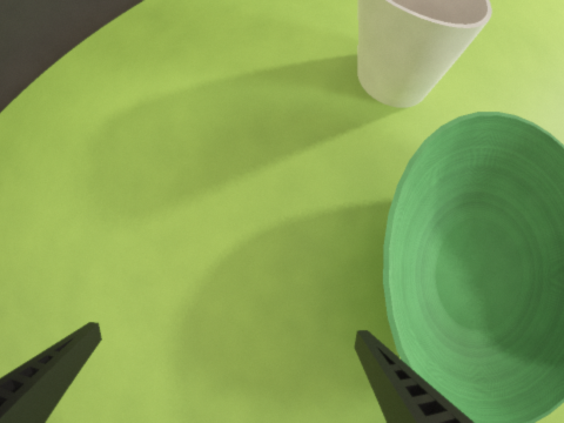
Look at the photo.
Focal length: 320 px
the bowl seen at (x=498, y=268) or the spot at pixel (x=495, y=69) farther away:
the spot at pixel (x=495, y=69)
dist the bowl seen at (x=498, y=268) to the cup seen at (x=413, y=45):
0.167 m
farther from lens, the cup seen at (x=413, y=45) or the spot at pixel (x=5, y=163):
the spot at pixel (x=5, y=163)
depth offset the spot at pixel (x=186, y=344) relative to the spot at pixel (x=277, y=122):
-0.043 m
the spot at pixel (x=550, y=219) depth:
0.184 m
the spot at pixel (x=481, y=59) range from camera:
0.254 m
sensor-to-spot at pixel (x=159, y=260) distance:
0.212 m
